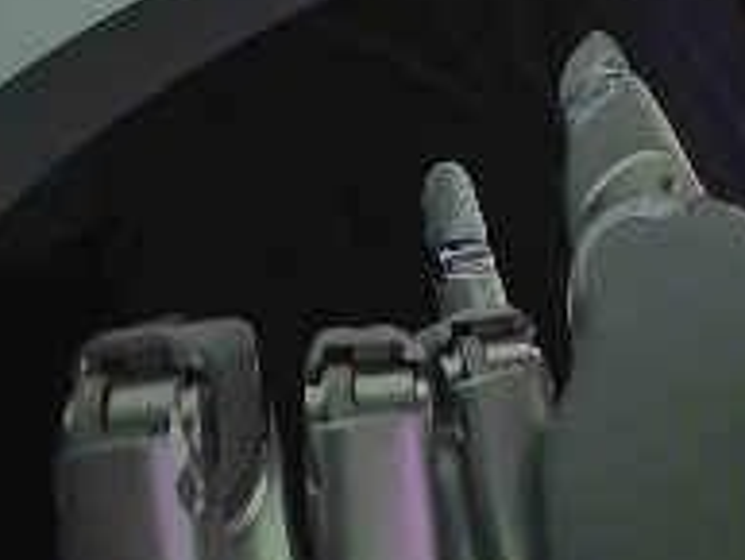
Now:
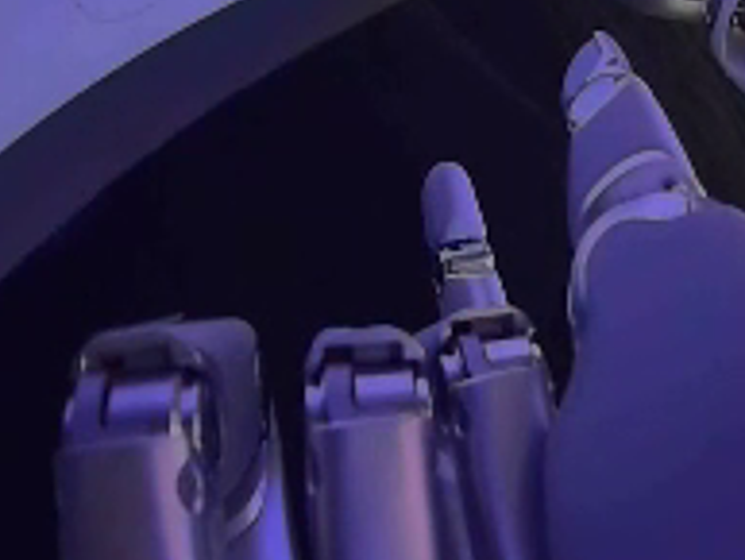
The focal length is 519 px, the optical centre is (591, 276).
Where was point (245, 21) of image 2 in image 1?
out of view
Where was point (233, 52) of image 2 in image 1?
[185, 29]
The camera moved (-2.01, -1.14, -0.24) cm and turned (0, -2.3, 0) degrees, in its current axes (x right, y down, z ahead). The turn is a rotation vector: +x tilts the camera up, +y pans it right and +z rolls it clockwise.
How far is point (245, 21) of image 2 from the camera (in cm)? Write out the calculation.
In image 1: out of view, so can't triangulate
Depth by eye ≈ 22.6 cm
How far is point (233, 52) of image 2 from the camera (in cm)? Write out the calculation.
In image 1: (185, 29)
Lens distortion: too large to triangulate
Depth by eye ≈ 23.7 cm
